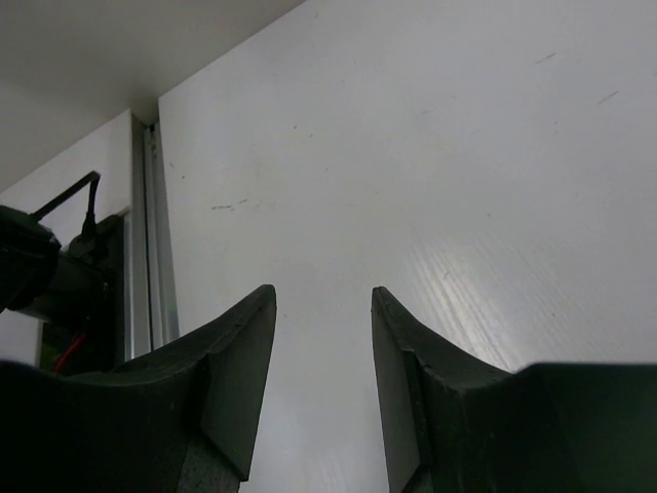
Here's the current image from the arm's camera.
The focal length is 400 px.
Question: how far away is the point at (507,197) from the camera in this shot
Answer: 0.280 m

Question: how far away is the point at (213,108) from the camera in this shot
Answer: 0.485 m

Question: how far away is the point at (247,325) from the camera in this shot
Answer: 0.105 m

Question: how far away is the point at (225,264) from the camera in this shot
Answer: 0.356 m

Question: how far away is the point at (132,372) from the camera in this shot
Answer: 0.069 m

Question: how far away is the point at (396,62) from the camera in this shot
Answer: 0.393 m

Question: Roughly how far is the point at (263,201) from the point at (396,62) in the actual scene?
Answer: 0.189 m

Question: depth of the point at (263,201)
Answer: 0.374 m

